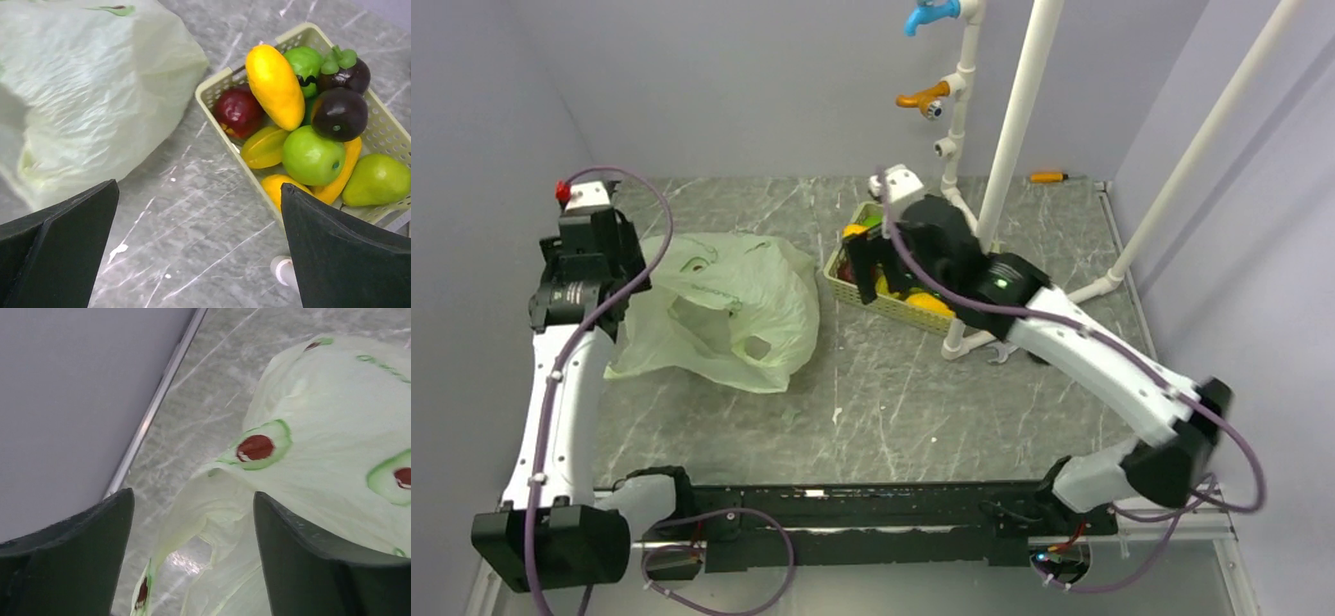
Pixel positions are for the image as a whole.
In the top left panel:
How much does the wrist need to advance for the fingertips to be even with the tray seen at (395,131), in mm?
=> Around 183 mm to go.
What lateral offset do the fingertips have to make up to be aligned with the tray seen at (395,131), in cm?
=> About 26.0 cm right.
